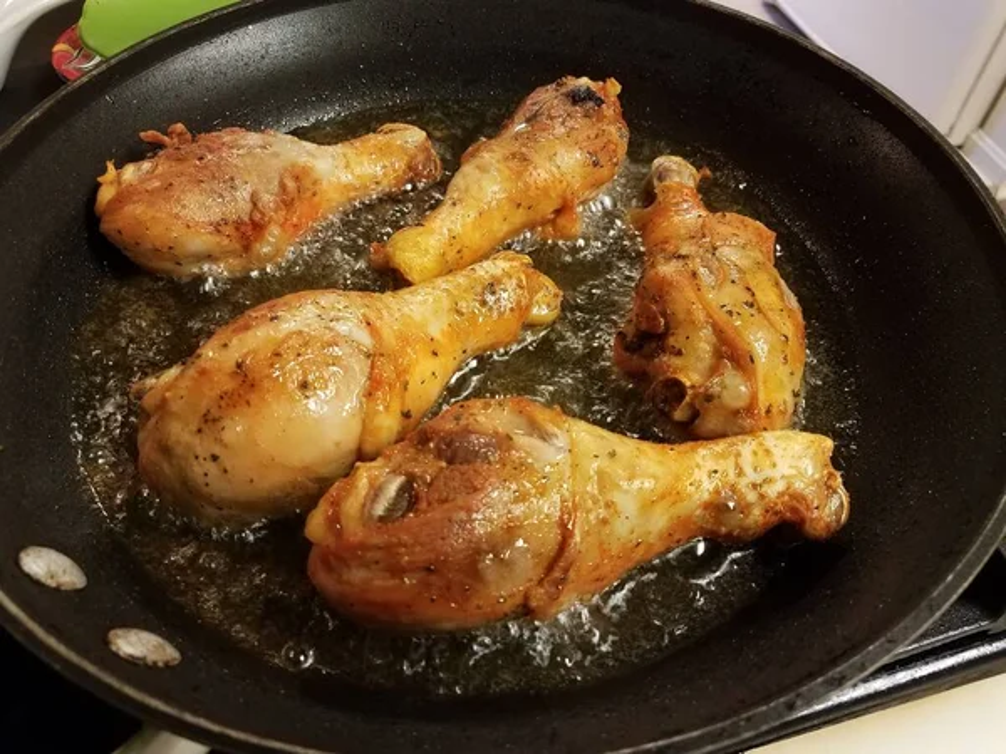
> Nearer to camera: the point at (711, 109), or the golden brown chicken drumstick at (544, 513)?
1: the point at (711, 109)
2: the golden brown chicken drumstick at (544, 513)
2: the golden brown chicken drumstick at (544, 513)
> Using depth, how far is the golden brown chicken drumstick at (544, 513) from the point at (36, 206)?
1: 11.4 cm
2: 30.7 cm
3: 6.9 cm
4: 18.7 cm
4: 18.7 cm
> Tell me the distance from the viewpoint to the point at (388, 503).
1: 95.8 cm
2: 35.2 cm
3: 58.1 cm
2: 35.2 cm
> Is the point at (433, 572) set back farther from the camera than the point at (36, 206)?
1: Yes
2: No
2: No
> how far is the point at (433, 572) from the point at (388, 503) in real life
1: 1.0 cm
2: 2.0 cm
2: 2.0 cm
